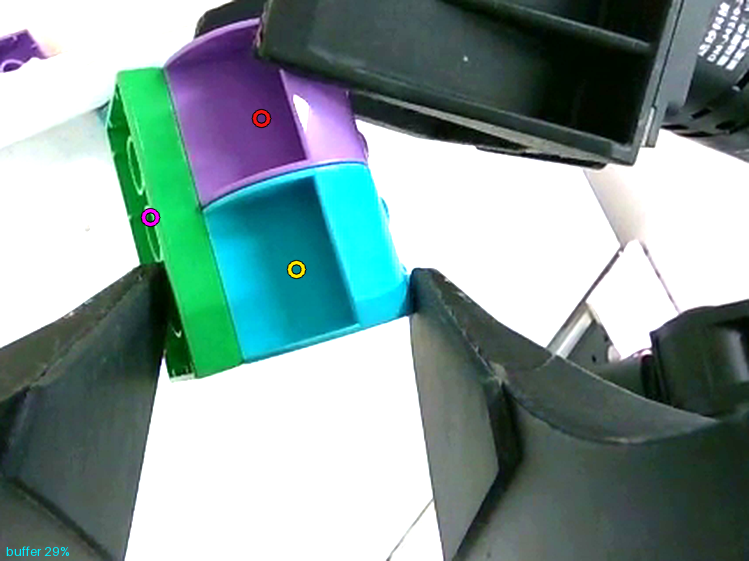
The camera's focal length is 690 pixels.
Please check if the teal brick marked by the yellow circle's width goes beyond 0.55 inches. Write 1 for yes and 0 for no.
1
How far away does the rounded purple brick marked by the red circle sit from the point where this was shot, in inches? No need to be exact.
5 inches
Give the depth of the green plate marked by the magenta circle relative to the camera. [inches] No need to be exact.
5 inches
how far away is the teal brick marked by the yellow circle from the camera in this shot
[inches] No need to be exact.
5 inches
